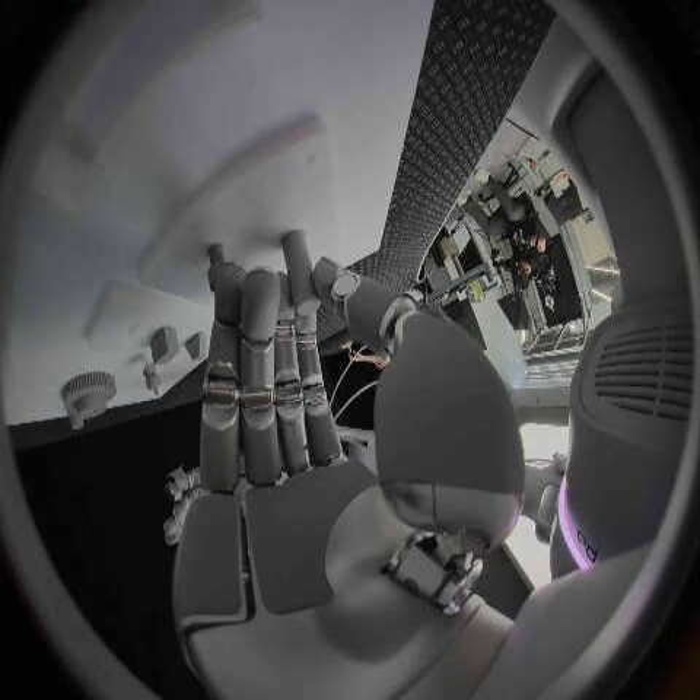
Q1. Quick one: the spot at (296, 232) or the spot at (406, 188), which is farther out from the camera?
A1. The spot at (406, 188)

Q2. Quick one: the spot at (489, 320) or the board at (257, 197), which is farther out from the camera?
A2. The spot at (489, 320)

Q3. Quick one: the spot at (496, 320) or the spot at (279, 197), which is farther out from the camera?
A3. The spot at (496, 320)

